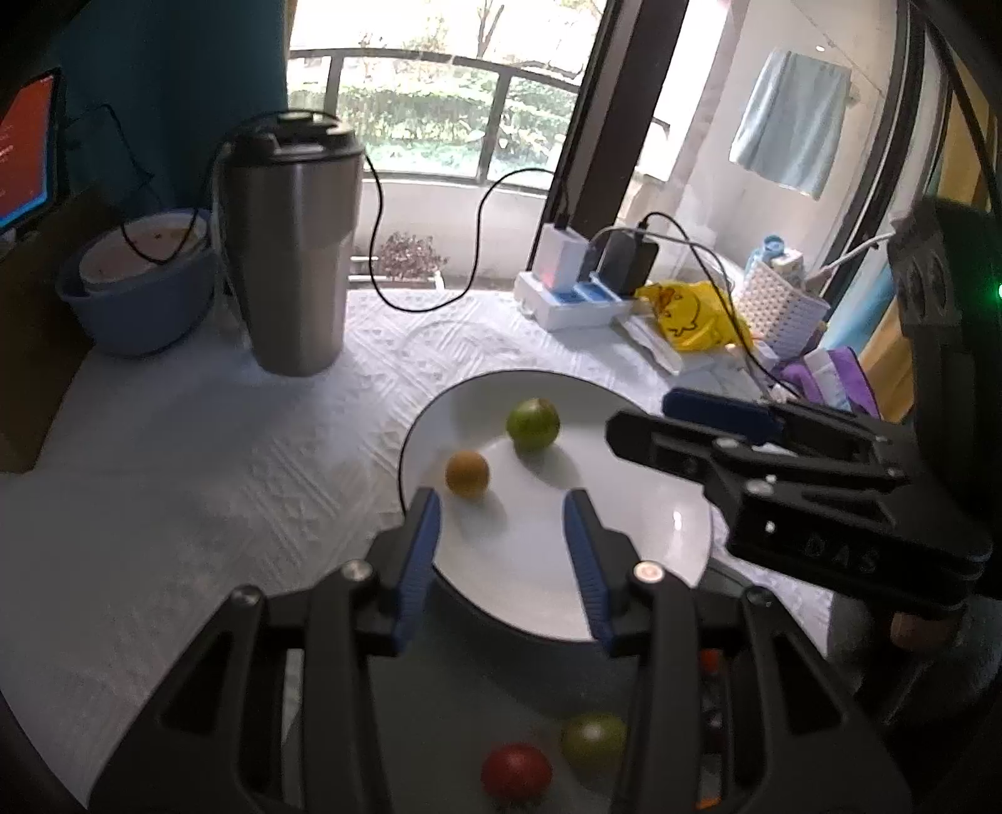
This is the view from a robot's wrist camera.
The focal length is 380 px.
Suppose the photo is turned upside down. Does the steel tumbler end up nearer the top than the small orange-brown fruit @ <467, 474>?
No.
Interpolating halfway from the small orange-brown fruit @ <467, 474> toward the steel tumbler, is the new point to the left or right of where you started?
Left.
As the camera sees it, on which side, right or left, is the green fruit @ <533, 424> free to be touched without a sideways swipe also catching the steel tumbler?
Right.
